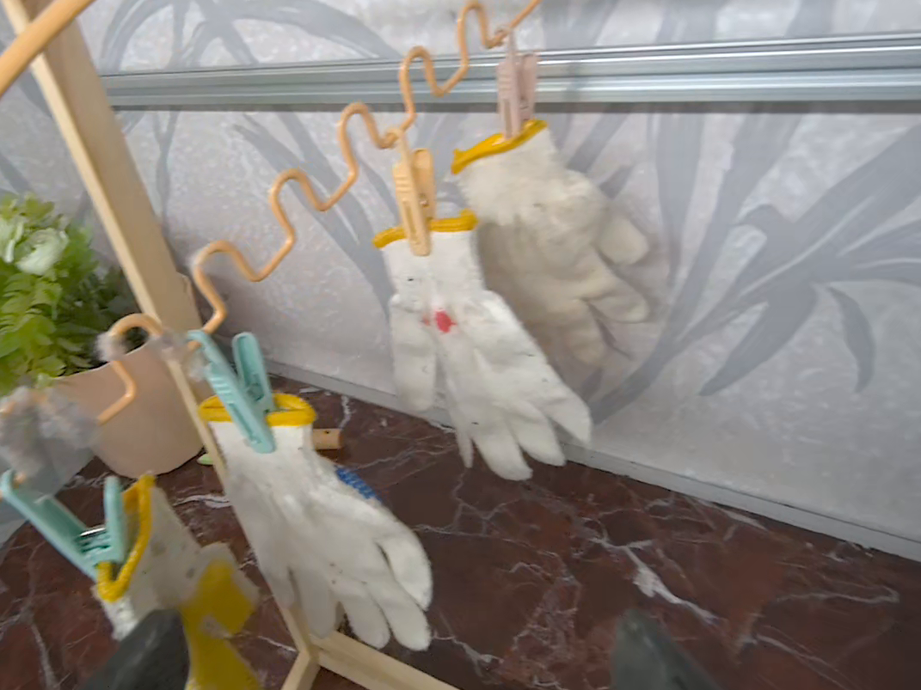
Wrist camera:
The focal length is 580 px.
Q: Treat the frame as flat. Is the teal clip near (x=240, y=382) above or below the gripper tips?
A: above
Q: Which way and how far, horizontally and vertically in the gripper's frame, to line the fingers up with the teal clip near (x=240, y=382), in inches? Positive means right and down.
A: (-2.7, 2.2)
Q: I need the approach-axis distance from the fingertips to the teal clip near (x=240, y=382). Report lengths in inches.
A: 6.0
